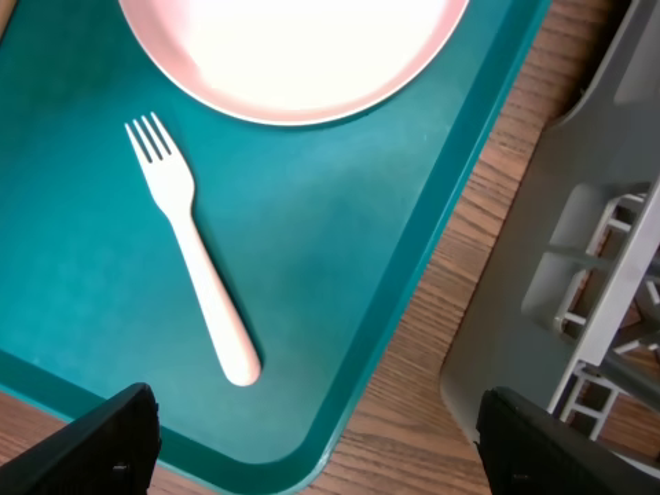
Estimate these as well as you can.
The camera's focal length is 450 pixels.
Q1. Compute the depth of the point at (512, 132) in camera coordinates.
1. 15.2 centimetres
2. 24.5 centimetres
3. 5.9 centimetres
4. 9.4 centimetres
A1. 2

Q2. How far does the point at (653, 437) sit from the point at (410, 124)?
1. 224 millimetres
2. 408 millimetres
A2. 1

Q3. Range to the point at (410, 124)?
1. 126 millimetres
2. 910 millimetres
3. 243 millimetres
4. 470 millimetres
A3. 3

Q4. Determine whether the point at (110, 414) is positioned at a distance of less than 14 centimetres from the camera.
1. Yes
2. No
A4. 1

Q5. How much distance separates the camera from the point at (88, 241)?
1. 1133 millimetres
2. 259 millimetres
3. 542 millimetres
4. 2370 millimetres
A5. 2

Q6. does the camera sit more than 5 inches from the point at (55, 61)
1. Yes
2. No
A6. 1

